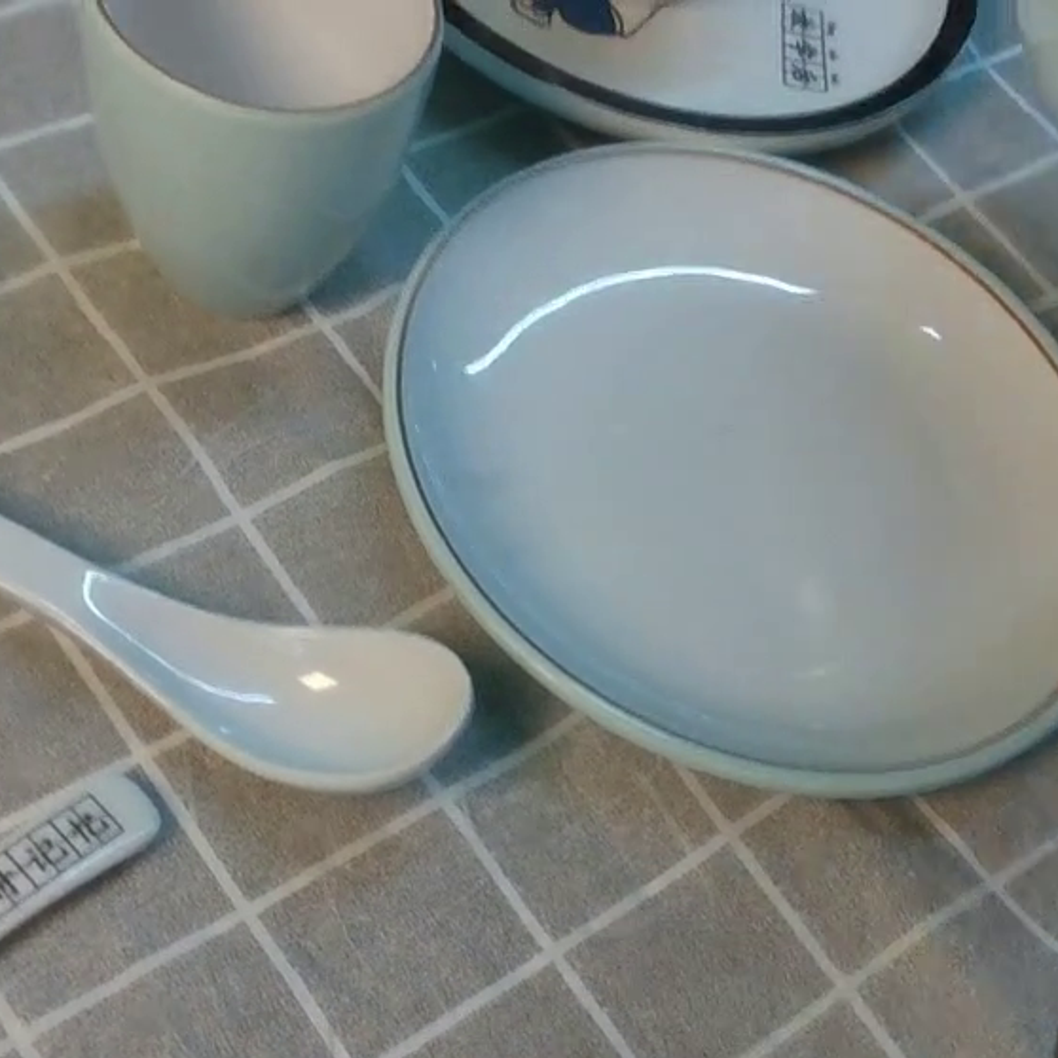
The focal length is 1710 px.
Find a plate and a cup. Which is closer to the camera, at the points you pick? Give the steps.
Plate: at (761, 480), depth ~ 41.5 cm
Cup: at (222, 116), depth ~ 33.6 cm
Comparison: 33.6 < 41.5
Answer: cup
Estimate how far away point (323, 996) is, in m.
0.331
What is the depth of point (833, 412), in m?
0.432
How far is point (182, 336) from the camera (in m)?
0.403
